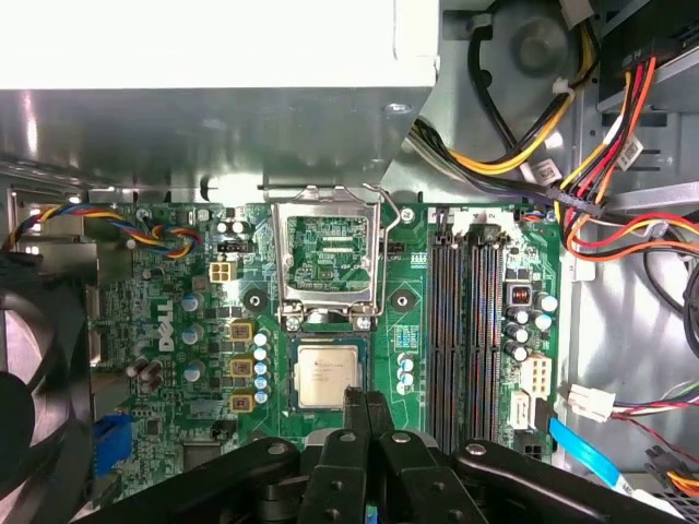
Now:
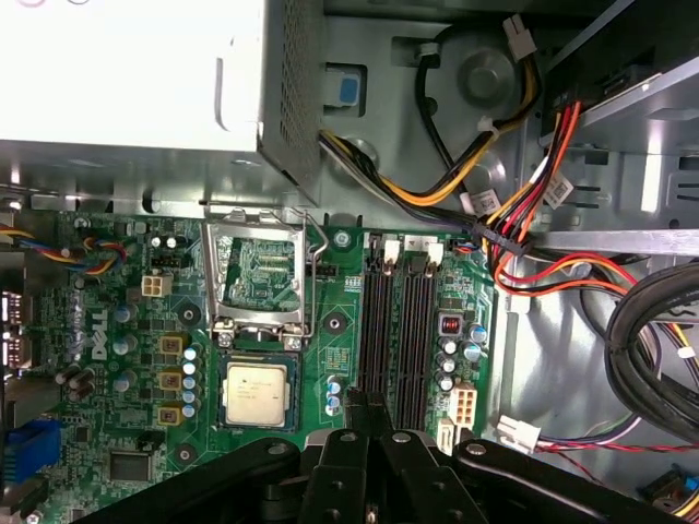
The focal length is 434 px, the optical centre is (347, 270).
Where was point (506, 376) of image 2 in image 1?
[572, 345]
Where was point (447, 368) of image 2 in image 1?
[520, 338]
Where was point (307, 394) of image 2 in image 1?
[378, 374]
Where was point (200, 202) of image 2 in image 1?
[258, 187]
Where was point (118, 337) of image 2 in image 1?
[184, 327]
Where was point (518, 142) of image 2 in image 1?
[574, 109]
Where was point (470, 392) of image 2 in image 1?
[543, 361]
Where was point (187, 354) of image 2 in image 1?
[256, 339]
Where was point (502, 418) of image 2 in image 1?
[573, 387]
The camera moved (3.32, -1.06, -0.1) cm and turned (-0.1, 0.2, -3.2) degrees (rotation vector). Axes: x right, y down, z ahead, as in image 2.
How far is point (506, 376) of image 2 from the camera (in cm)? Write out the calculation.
Same point in image 1: (572, 345)
Lens distortion: small
Corrected for the turn = (572, 345) rotated by (0.1, -0.2, 3.2) degrees = (566, 356)
Parallax in x = 566 − 506 = 60 px
Pixels from centre = 566 − 347 = 219 px
Depth = (focal length × move right − pixels from centre × move ahead) ÷ parallax = (434 × 3.32 − 219 × (-0.1)) ÷ 60 = (1440.88 − (-21.9)) ÷ 60 = 1462.78 ÷ 60 = 24.4 cm
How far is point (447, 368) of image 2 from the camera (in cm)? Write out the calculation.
Same point in image 1: (520, 338)
Lens distortion: small
Corrected for the turn = (520, 338) rotated by (0.1, -0.2, 3.2) degrees = (514, 347)
Parallax in x = 514 − 447 = 67 px
Pixels from centre = 514 − 347 = 167 px
Depth = (focal length × move right − pixels from centre × move ahead) ÷ parallax = (434 × 3.32 − 167 × (-0.1)) ÷ 67 = (1440.88 − (-16.7)) ÷ 67 = 1457.58 ÷ 67 = 21.8 cm
